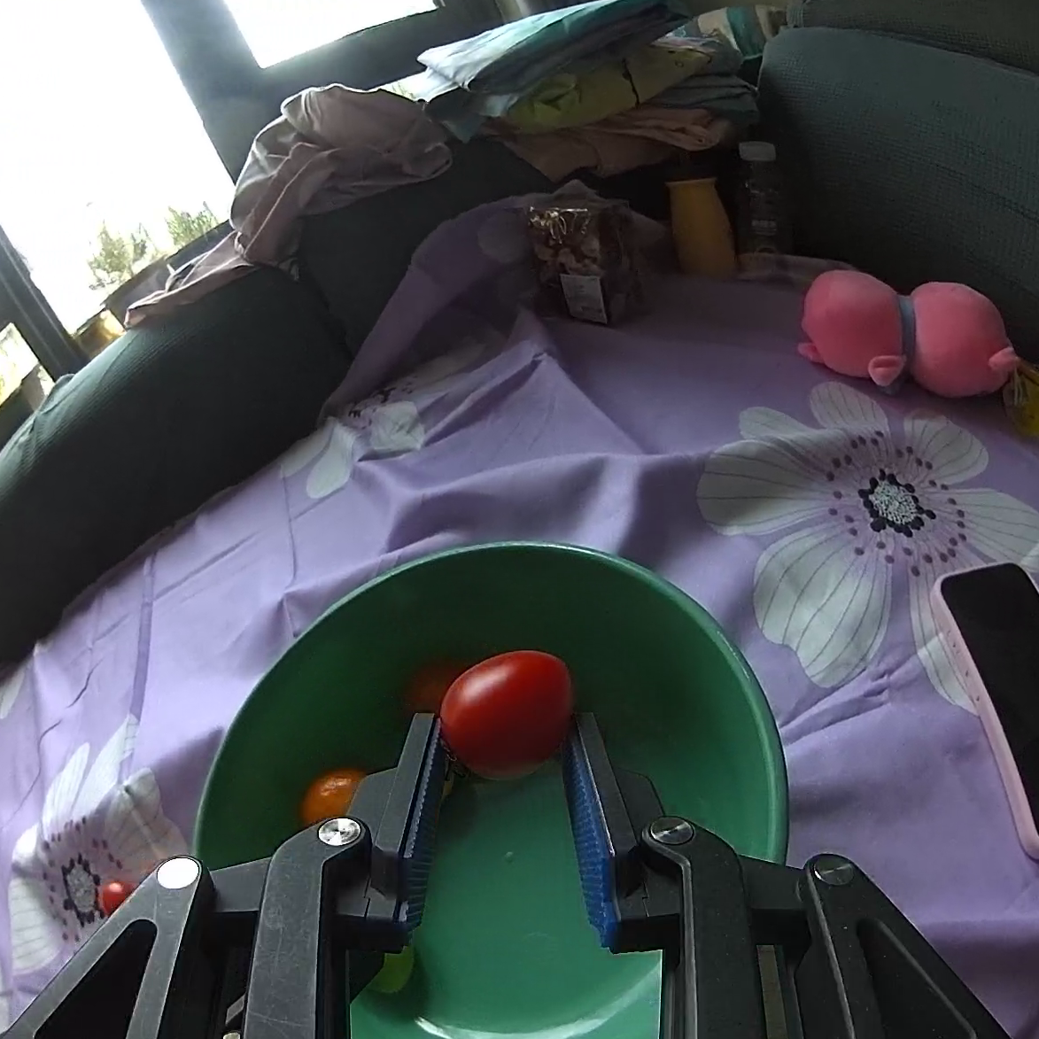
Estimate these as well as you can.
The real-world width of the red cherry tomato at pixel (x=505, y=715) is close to 1 inch.
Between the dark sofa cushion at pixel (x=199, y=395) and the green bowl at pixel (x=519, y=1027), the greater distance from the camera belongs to the dark sofa cushion.
